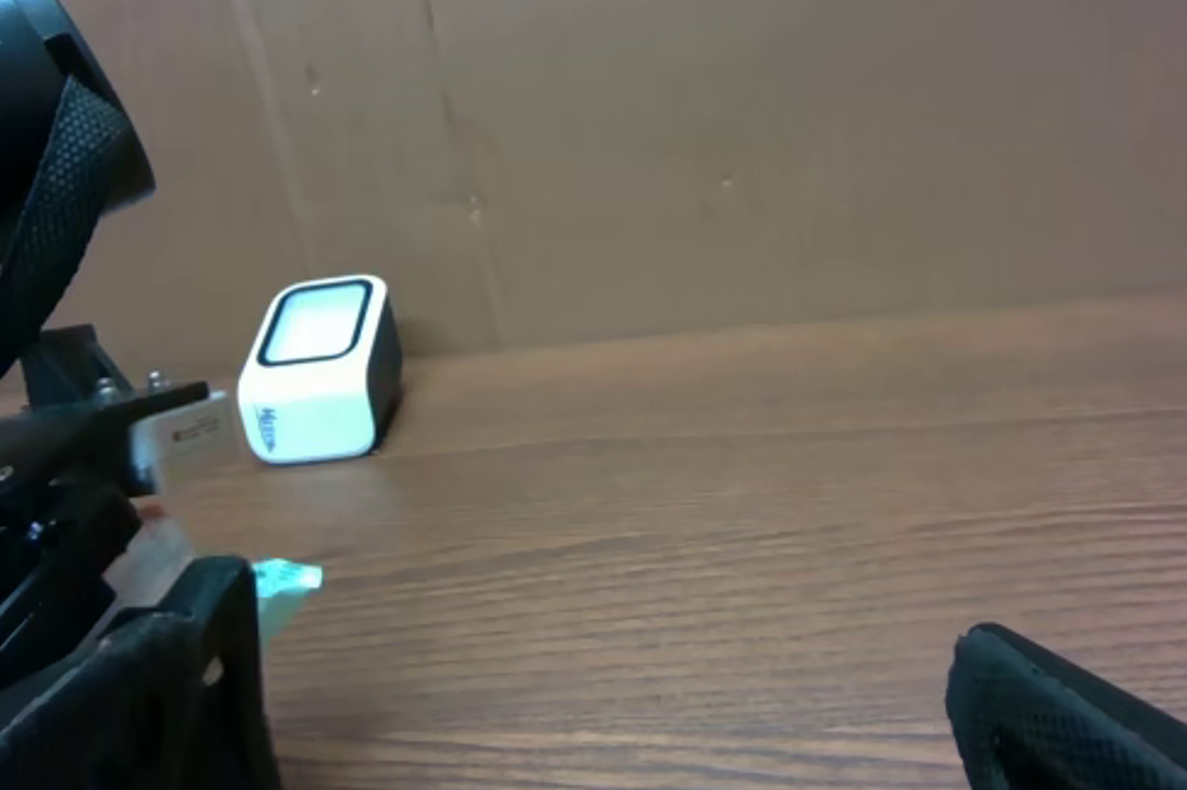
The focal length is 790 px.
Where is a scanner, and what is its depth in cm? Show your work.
Location: (322, 374)
Edges: (240, 380), (399, 360)
Size in the image = sqrt((399 - 240)**2 + (380 - 360)**2) = 160 px
Physical size ~ 10.9 cm
Depth = focal length * physical size / size in the image = 790 * 10.9 / 160 = 53.8 cm
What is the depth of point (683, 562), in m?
0.386
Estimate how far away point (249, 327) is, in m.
0.684
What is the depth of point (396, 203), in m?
0.616
